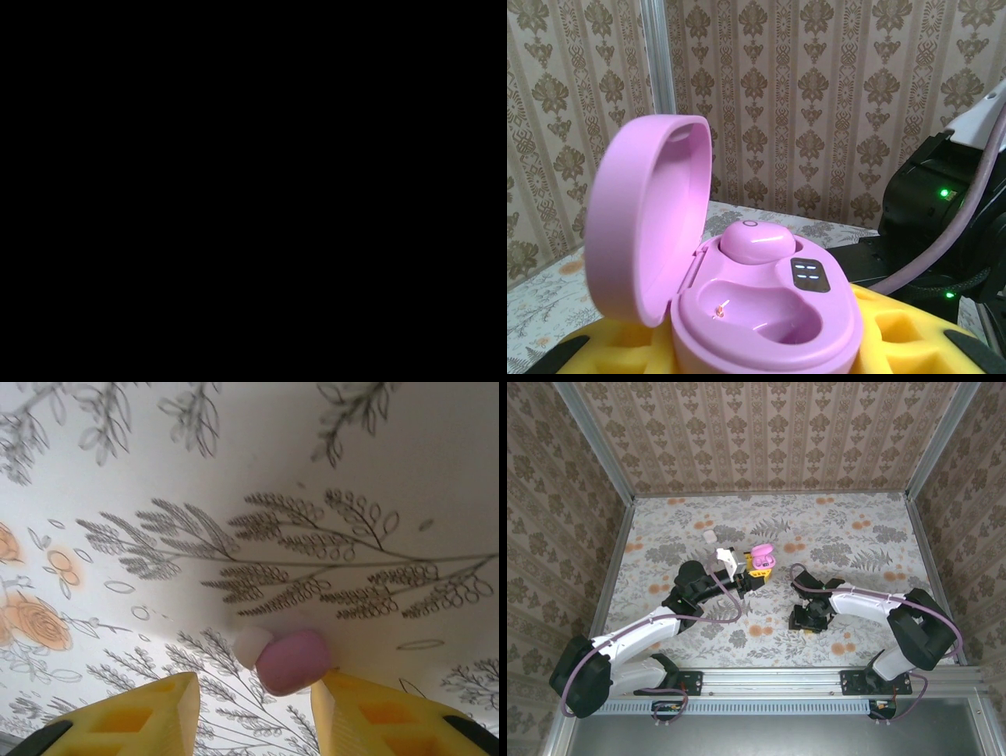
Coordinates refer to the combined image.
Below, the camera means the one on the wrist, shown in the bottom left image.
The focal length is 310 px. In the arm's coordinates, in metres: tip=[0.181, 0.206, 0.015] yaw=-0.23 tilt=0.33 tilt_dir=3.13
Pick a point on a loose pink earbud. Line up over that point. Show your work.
Loose pink earbud: pixel (292, 662)
Going straight down, the gripper lands at: (262, 667)
Gap right in the image ≈ 0.011 m
Gap up in the image ≈ 0.014 m
Image right, in the arm's axes = (cos(yaw), sin(yaw)) = (cos(-0.23), sin(-0.23)) = (0.974, -0.228)
Image up, in the arm's axes = (-sin(yaw), cos(yaw)) = (0.228, 0.974)
Move = gap right × image right + gap up × image up = 0.011 × (0.974, -0.228) + 0.014 × (0.228, 0.974) = (0.014, 0.011) m
Goal = tip + move = (0.181, 0.206) + (0.014, 0.011) = (0.195, 0.217) m
Length of the move = √(0.014² + 0.011²) = 0.018 m
Already lined up (within 0.02 m)? 0.018 < 0.02, so yes
